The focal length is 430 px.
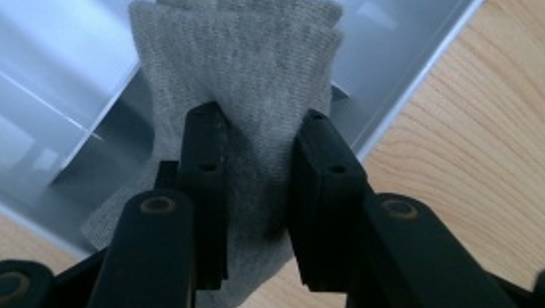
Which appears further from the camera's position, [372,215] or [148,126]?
[148,126]

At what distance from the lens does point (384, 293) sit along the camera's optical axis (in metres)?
0.066

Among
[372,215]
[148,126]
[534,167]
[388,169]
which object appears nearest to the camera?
[372,215]

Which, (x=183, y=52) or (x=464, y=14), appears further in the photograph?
(x=464, y=14)

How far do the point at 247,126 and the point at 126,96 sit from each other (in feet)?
0.339

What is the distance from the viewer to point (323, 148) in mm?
84

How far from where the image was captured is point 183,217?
0.065 meters

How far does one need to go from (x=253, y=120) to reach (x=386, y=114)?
0.051m

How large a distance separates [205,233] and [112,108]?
11.6 centimetres

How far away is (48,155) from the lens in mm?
163

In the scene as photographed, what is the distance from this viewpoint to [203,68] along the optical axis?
85mm

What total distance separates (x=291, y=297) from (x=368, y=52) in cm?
12.8

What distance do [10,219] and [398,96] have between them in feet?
0.523

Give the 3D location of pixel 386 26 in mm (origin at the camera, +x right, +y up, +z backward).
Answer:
(39, 44, -152)

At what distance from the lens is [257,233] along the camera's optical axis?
0.095 metres

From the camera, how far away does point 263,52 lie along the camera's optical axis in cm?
8.1

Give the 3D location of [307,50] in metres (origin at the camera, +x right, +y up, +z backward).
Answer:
(0.006, 0.019, -0.081)

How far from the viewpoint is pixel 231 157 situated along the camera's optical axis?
9.2cm

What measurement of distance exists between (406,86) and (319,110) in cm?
3.6

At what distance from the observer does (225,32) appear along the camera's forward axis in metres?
0.080

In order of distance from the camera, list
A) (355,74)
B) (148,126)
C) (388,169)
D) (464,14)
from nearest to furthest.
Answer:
1. (464,14)
2. (355,74)
3. (148,126)
4. (388,169)

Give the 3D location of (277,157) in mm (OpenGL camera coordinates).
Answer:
(1, -1, -90)

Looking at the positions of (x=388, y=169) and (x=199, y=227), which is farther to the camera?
(x=388, y=169)
